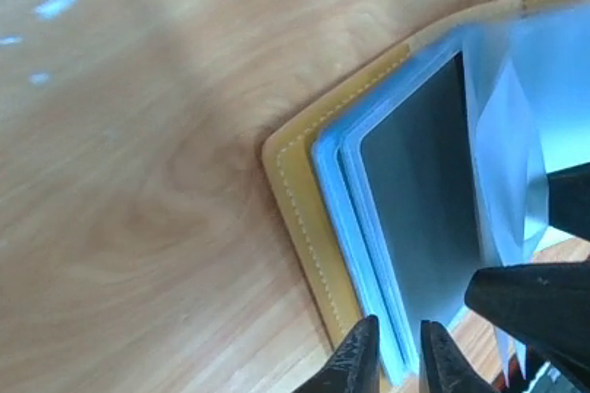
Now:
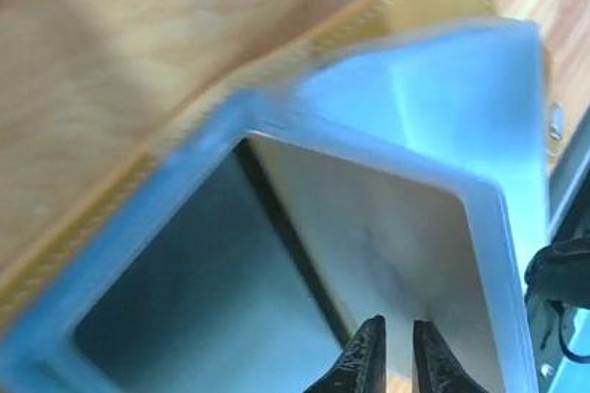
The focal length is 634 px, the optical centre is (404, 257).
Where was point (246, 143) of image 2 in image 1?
[459, 60]
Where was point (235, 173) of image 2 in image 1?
[450, 75]
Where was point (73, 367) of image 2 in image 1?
[345, 172]
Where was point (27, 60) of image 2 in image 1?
out of view
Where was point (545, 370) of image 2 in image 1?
out of view
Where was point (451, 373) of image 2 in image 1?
on the gripper
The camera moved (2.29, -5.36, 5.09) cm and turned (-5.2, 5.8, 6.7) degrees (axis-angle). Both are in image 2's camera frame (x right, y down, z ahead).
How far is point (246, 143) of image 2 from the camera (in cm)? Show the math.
In image 1: (459, 60)
Lens distortion: small
Corrected for the turn = (459, 60) rotated by (5.2, -5.8, -6.7) degrees = (368, -6)
Shift in y = -6 − 143 = -149 px
Pixels from centre = -6 − 257 = -263 px
Depth = (focal length × move down − pixels from centre × move ahead) / shift = (634 × (-5.36) − (-263) × 5.09) / (-149) = (-3398.24 − (-1338.67)) / (-149) = -2059.57 / (-149) = 13.8 cm
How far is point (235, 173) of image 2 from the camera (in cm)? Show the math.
In image 1: (450, 75)
Lens distortion: small
Corrected for the turn = (450, 75) rotated by (5.2, -5.8, -6.7) degrees = (361, 11)
Shift in y = 11 − 173 = -162 px
Pixels from centre = 11 − 257 = -246 px
Depth = (focal length × move down − pixels from centre × move ahead) / shift = (634 × (-5.36) − (-246) × 5.09) / (-162) = (-3398.24 − (-1252.14)) / (-162) = -2146.1 / (-162) = 13.2 cm
